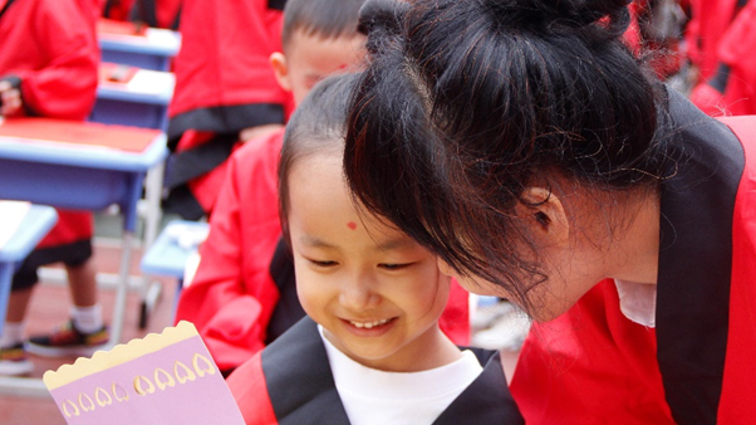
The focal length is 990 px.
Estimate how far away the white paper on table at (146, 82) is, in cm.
322.7
